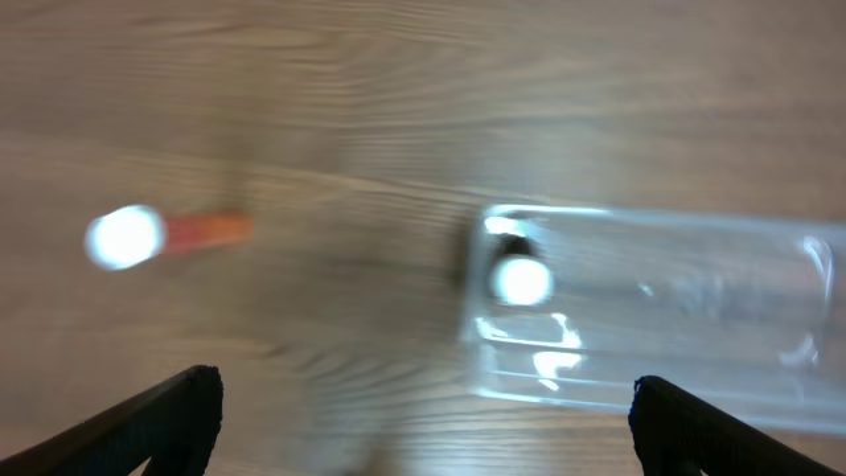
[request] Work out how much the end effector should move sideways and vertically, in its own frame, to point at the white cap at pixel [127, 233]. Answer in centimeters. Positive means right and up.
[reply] (-17.9, -3.8)
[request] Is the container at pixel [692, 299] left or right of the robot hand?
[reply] right
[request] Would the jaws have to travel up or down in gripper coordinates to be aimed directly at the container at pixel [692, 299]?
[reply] down
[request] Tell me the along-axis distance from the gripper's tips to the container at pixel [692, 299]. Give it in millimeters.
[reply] 238
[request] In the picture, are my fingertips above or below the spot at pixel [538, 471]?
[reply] above
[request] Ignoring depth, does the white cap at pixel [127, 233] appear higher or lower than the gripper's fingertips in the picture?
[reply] higher
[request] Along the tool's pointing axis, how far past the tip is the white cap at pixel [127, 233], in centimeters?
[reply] 16.1
